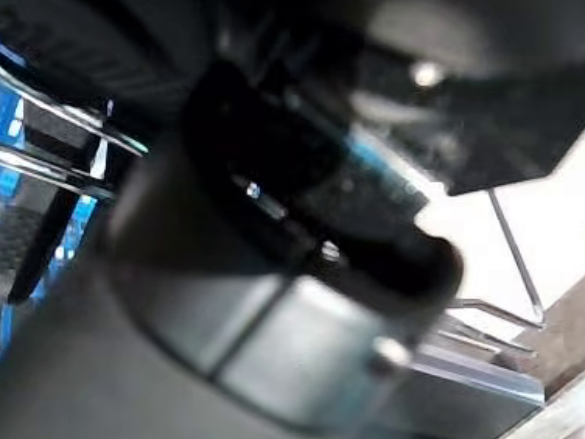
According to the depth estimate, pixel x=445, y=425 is 82.1 centimeters from the camera.
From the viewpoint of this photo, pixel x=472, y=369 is 78.5 centimeters away.
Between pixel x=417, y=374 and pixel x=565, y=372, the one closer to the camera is pixel x=417, y=374.
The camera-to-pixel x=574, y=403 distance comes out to 87.8 centimeters.
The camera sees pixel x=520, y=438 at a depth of 90.2 centimeters.
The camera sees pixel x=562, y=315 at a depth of 90.9 centimeters.
